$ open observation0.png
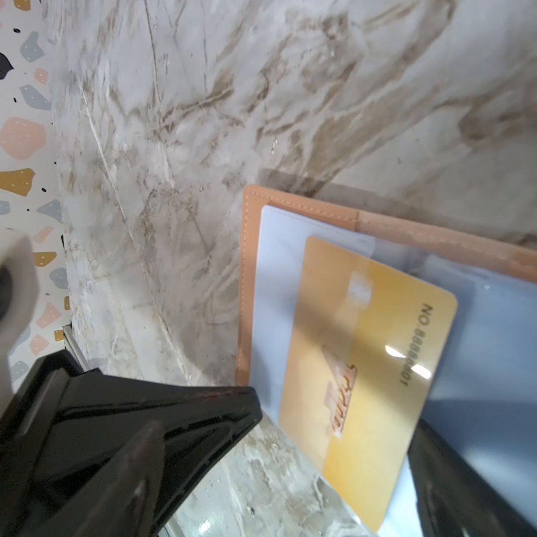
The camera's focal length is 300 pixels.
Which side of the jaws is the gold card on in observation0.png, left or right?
Right
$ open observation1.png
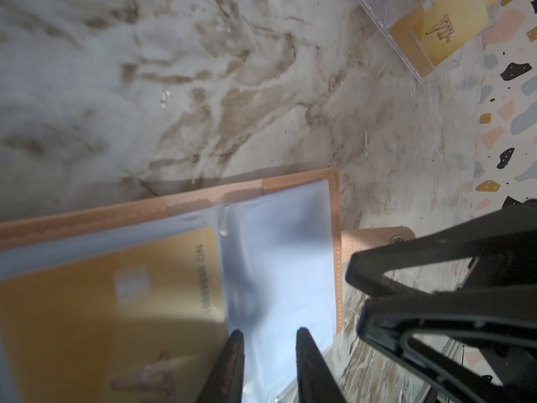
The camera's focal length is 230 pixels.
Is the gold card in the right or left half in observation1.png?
Left
